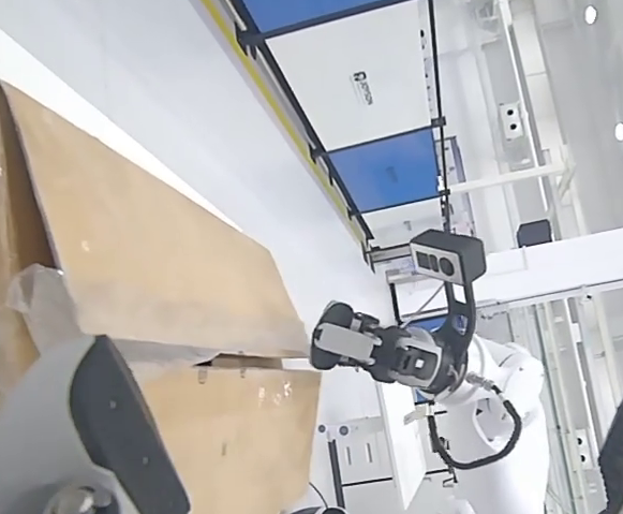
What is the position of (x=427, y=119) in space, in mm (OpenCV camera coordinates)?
(896, -1044, 4085)

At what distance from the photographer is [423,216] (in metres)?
5.488

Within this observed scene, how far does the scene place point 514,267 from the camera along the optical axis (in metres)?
5.221

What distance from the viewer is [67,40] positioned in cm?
169.9

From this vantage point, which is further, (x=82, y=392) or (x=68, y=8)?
(x=68, y=8)

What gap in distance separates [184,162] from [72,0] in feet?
2.235

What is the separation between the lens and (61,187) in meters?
0.242

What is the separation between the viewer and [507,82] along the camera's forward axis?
6186mm

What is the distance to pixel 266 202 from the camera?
3.191m

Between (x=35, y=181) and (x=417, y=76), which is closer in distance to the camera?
(x=35, y=181)

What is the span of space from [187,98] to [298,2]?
100.9 cm

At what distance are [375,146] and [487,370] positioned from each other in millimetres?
4033

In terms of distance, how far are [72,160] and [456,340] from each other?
13.30 inches

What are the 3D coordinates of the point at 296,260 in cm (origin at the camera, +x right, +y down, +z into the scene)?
(-9.0, 2.7, 353.0)

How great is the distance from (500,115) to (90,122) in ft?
20.451

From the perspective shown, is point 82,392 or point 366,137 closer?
point 82,392

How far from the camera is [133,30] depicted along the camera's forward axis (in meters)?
2.093

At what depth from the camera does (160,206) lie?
0.326m

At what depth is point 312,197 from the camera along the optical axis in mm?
4216

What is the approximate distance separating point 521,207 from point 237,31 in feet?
13.897

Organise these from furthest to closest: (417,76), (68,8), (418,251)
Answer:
(417,76), (68,8), (418,251)

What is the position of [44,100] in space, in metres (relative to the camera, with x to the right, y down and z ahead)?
(-0.240, -0.139, 0.519)

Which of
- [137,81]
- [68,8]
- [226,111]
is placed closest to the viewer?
[68,8]
